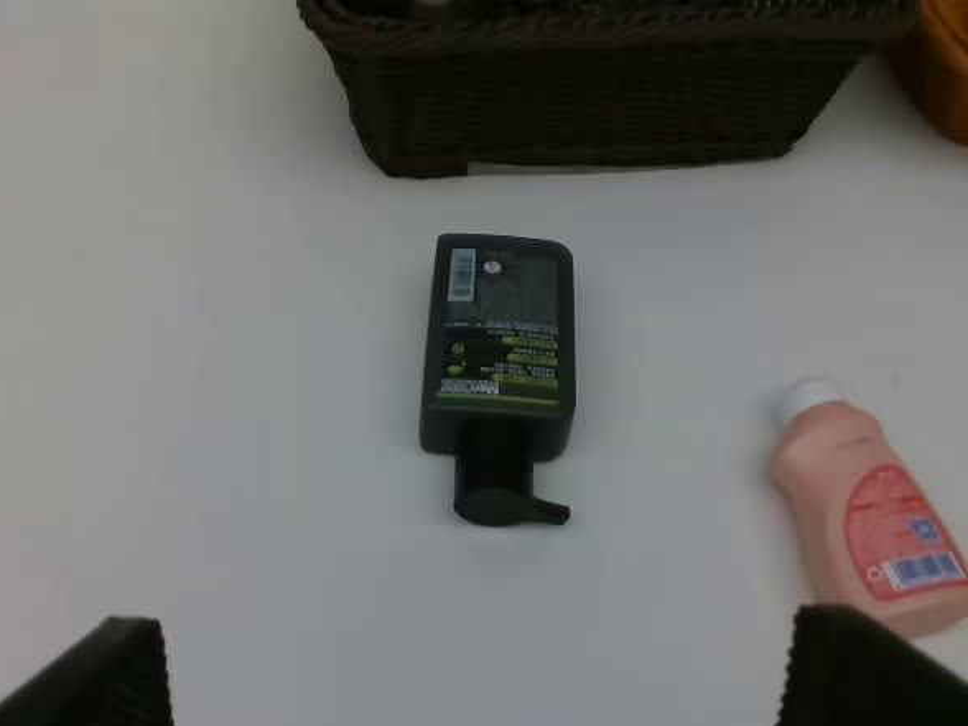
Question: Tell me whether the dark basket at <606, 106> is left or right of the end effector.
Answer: That's right.

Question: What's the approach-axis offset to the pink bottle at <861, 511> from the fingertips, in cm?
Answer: Estimated 23.7 cm.

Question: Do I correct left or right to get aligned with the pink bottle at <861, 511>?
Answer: I'd say right.

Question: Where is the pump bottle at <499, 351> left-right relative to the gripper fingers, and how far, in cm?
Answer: Roughly 1.9 cm right for the pump bottle at <499, 351>.

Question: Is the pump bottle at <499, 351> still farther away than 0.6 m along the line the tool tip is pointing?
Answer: no

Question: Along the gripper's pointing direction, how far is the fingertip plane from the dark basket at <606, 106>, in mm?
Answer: I'd say 409 mm.

